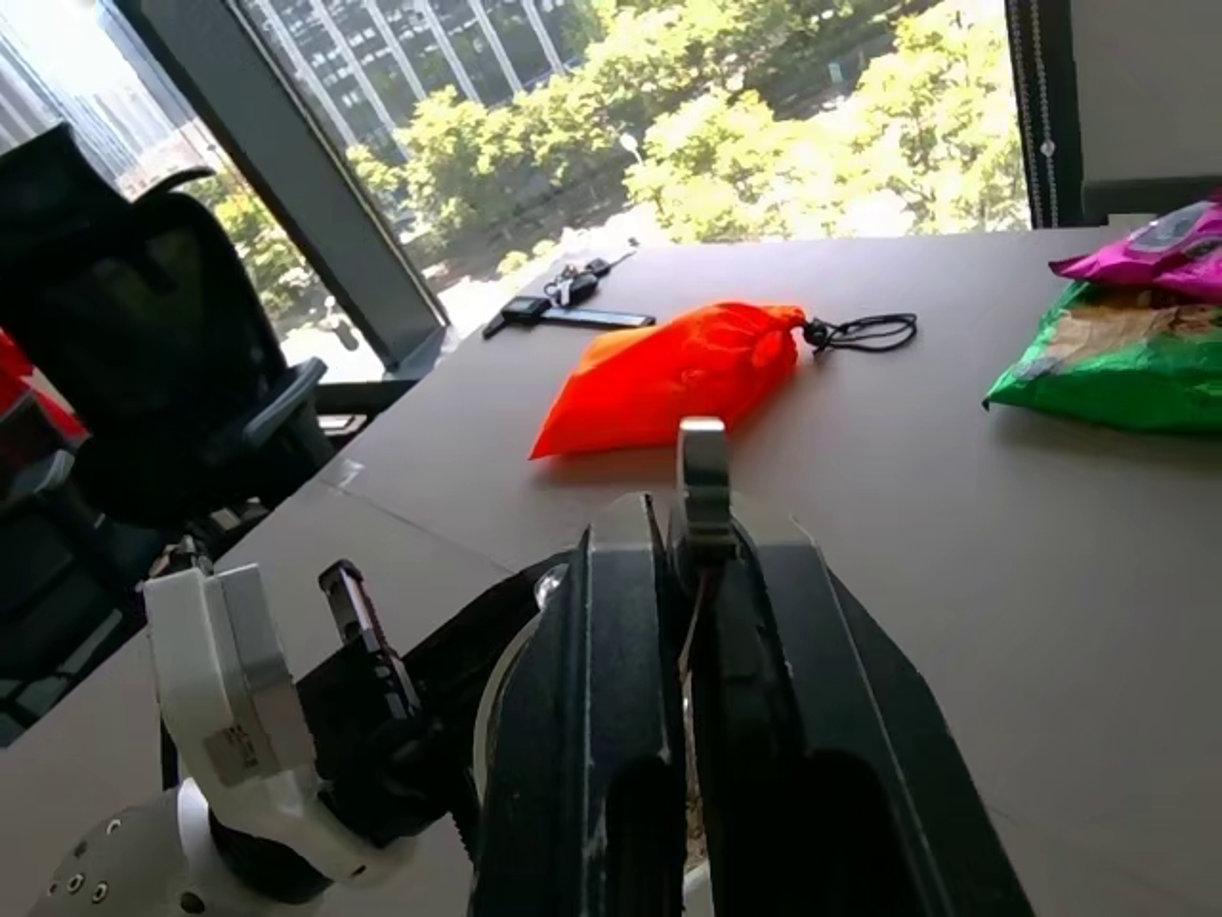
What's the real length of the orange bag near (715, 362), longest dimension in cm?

17.8 cm

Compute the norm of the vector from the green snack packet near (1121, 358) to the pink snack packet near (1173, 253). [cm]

7.5 cm

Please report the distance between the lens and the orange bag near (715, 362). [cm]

48.3 cm

